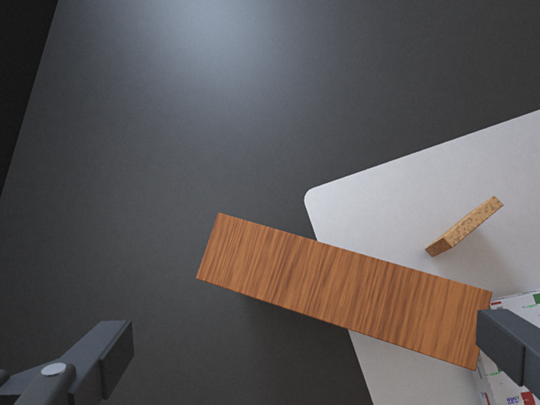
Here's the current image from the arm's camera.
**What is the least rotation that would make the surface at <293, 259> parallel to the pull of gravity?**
Approximately 90°

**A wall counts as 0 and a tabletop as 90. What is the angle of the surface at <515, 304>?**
Approximately 90°

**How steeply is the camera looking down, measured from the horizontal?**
Approximately 74°

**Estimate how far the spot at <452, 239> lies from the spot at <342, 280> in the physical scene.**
Approximately 13 cm

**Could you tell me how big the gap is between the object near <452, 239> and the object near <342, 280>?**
Approximately 4 cm

